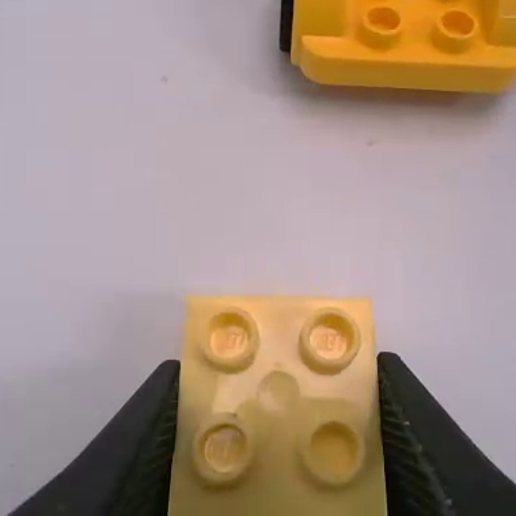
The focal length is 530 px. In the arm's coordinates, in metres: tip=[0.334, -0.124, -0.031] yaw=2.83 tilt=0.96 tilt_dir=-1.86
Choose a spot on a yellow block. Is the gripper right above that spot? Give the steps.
Yellow block: pixel (277, 409)
Spot straight below the gripper: (279, 387)
Error right in the picture ≈ 0.001 m
Error up in the picture ≈ -0.005 m
Picture right, in the arm's axes = (cos(yaw), sin(yaw)) = (cos(2.83), sin(2.83)) = (-0.952, 0.307)
Picture up, in the arm's axes = (-sin(yaw), cos(yaw)) = (-0.307, -0.952)
Move = error right * picture right + error up * picture up = 0.001 * (-0.952, 0.307) + (-0.005) * (-0.307, -0.952) = (0.001, 0.005) m
Target = tip + move = (0.334, -0.124) + (0.001, 0.005) = (0.335, -0.119) m
Length of the move = sqrt(0.001^2 + 0.005^2) = 0.005 m
Lined up (within 0.02 m)? 0.005 < 0.02, so yes
